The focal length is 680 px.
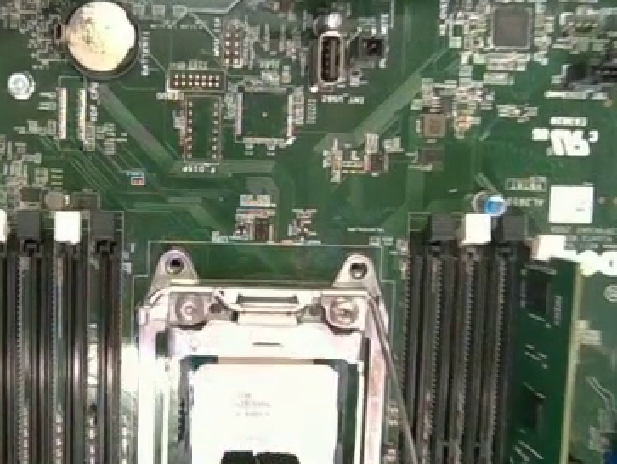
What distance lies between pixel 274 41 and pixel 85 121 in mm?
62

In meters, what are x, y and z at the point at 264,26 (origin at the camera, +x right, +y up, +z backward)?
(-0.013, 0.062, -0.202)

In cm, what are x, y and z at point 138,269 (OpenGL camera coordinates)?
(-5.2, -1.1, -20.1)

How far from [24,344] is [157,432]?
49mm

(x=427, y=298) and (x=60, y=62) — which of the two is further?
(x=427, y=298)

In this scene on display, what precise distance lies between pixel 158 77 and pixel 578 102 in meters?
0.130

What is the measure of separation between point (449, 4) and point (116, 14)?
0.330 ft

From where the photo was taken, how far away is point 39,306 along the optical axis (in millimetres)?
194

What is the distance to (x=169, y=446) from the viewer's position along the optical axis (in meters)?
0.204

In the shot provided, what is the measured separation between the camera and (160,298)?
20.1 cm

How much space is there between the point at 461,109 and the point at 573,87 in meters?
0.036

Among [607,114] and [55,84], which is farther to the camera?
[607,114]

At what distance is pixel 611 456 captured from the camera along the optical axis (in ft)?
0.758

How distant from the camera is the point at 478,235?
0.200m

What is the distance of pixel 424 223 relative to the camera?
0.708ft

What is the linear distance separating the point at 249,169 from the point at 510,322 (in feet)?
0.307

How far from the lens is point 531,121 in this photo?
0.718 ft

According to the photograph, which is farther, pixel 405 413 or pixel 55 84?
pixel 405 413

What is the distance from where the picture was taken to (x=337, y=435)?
0.209 m

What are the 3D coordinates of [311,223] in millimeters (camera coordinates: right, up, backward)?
(1, 3, -210)

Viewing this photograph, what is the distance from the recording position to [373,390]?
8.52 inches
